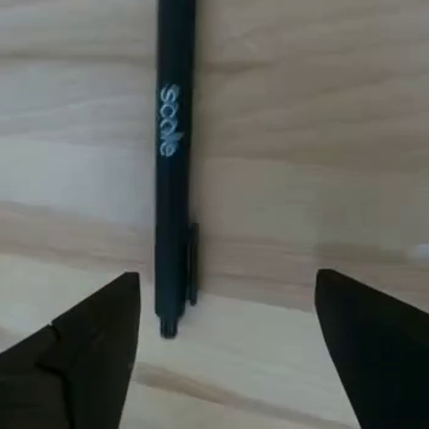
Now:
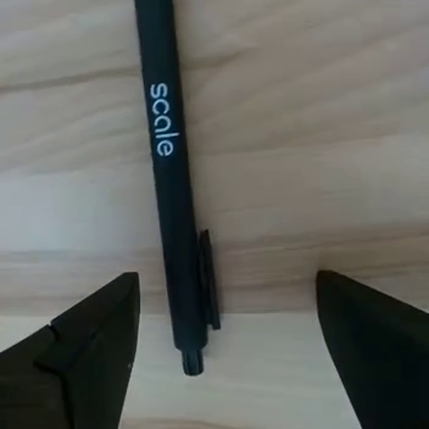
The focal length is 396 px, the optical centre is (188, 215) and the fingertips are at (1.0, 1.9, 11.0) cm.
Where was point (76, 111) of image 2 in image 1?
[92, 90]
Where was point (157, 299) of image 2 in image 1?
[143, 268]
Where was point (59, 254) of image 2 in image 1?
[63, 213]
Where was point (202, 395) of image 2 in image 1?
[176, 355]
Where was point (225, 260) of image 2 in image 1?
[209, 250]
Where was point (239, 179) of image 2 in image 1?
[233, 183]
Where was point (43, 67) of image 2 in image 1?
[66, 41]
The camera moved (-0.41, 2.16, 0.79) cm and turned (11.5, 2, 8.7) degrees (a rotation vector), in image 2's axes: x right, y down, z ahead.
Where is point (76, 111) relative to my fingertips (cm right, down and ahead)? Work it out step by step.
Match in image 1: (92, 90)
Lens distortion: small
Corrected for the turn = (92, 90) rotated by (-11.5, -2, -8.7) degrees = (70, 188)
Disparity in y = 188 - 111 = 77 px
Pixels from centre = 188 - 215 = -27 px
Depth = (focal length × move down - pixels from centre × move ahead) / disparity = (396 × 2.16 - (-27) × 0.79) / 77 = (855.36 - (-21.33)) / 77 = 876.69 / 77 = 11.4 cm
Right of the camera = (x - centre x) × depth / focal length = (76 - 188) × 11.4 / 396 = -3.2 cm
Down from the camera = (y - centre y) × depth / focal length = (111 - 215) × 11.4 / 396 = -3.0 cm
Offset = (right, down, depth) - fingertips = (-3.2, -3.0, 11.4) - (1.0, 1.9, 11.0) = (-4.2, -4.9, 0.4) cm
Would closing now pinch that exact spot? no
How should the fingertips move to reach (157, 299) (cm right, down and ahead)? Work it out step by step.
Match in image 1: (143, 268)
Lens distortion: small
Corrected for the turn = (143, 268) rotated by (-11.5, -2, -8.7) degrees = (142, 360)
Disparity in y = 360 - 299 = 61 px
Pixels from centre = 360 - 215 = 145 px
Depth = (focal length × move down - pixels from centre × move ahead) / disparity = (396 × 2.16 - 145 × 0.79) / 61 = (855.36 - 114.55) / 61 = 740.81 / 61 = 12.1 cm
Right of the camera = (x - centre x) × depth / focal length = (157 - 188) × 12.1 / 396 = -0.9 cm
Down from the camera = (y - centre y) × depth / focal length = (299 - 215) × 12.1 / 396 = 2.6 cm
Offset = (right, down, depth) - fingertips = (-0.9, 2.6, 12.1) - (1.0, 1.9, 11.0) = (-1.9, 0.7, 1.1) cm
Would closing now pinch that exact spot? maybe
